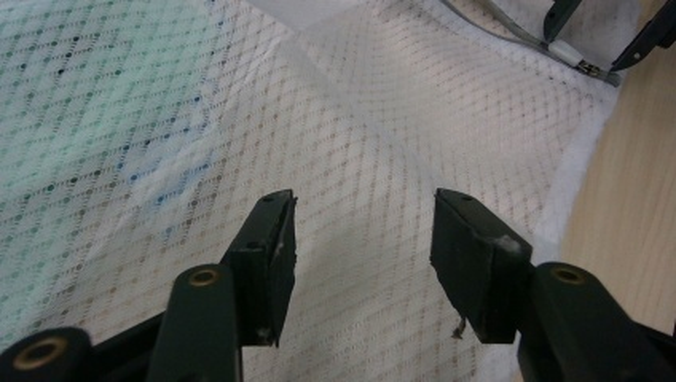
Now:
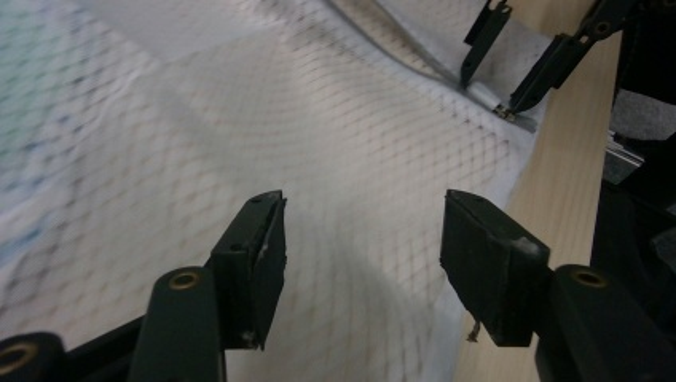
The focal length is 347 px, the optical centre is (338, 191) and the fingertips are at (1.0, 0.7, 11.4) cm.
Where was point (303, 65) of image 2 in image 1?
[394, 34]
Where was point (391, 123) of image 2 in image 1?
[479, 81]
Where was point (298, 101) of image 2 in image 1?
[395, 64]
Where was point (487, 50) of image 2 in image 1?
[573, 6]
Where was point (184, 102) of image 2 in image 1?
[313, 64]
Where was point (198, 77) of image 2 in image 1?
[321, 43]
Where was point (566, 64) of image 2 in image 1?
[672, 23]
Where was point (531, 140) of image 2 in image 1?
[615, 94]
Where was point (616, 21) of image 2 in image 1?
out of view
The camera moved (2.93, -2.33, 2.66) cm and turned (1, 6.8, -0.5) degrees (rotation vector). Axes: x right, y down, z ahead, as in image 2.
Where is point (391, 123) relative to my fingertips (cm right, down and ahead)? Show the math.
In image 1: (479, 81)
Lens distortion: small
Corrected for the turn = (479, 81) rotated by (-1, -6.8, 0.5) degrees = (433, 93)
Parallax in x = 433 − 391 = 42 px
Pixels from centre = 433 − 338 = 95 px
Depth = (focal length × move right − pixels from centre × move ahead) / parallax = (347 × 2.93 − 95 × 2.66) / 42 = (1016.71 − 252.7) / 42 = 764.01 / 42 = 18.2 cm
Right of the camera = (x − centre x) × depth / focal length = (391 − 338) × 18.2 / 347 = 2.8 cm
Down from the camera = (y − centre y) × depth / focal length = (123 − 191) × 18.2 / 347 = -3.6 cm
Offset = (right, down, depth) − fingertips = (2.8, -3.6, 18.2) − (1.0, 0.7, 11.4) = (1.8, -4.3, 6.8) cm
Between the fingers? no
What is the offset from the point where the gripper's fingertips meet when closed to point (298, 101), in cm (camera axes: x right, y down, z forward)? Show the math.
In image 1: (395, 64)
Lens distortion: small
Corrected for the turn = (395, 64) rotated by (-1, -6.8, 0.5) degrees = (354, 73)
Parallax in x = 354 − 298 = 56 px
Pixels from centre = 354 − 338 = 16 px
Depth = (focal length × move right − pixels from centre × move ahead) / parallax = (347 × 2.93 − 16 × 2.66) / 56 = (1016.71 − 42.56) / 56 = 974.15 / 56 = 17.4 cm
Right of the camera = (x − centre x) × depth / focal length = (298 − 338) × 17.4 / 347 = -2.0 cm
Down from the camera = (y − centre y) × depth / focal length = (101 − 191) × 17.4 / 347 = -4.5 cm
Offset = (right, down, depth) − fingertips = (-2.0, -4.5, 17.4) − (1.0, 0.7, 11.4) = (-3.0, -5.2, 6.0) cm
Between the fingers? no
